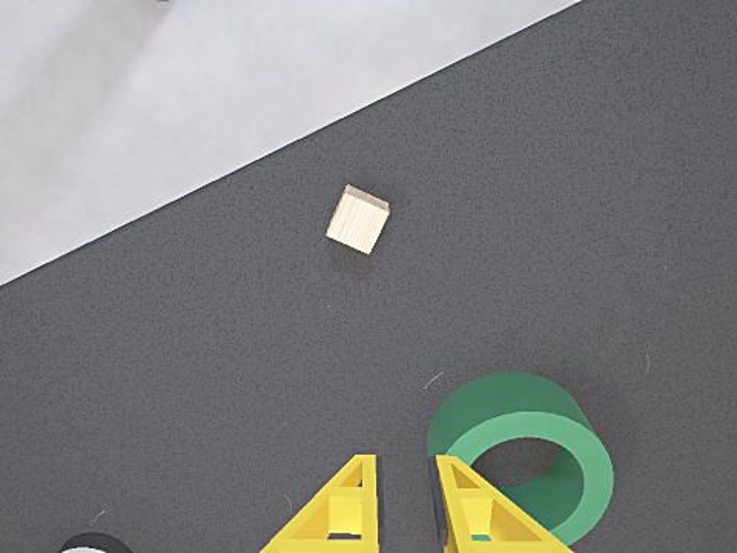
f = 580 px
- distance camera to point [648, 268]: 36.6 centimetres
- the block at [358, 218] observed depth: 32.8 centimetres
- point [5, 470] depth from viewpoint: 41.8 centimetres
